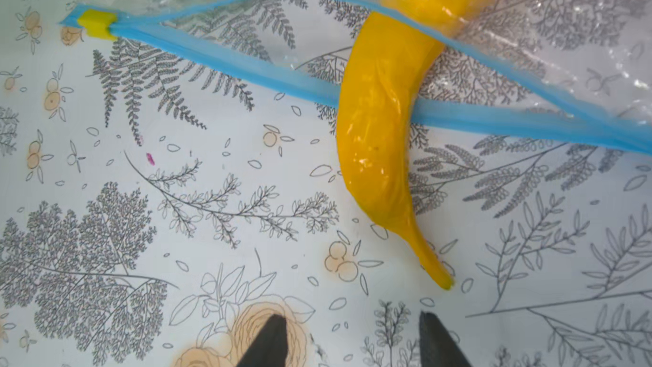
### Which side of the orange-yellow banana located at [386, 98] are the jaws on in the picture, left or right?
left

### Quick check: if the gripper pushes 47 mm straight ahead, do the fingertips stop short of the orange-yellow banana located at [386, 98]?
yes

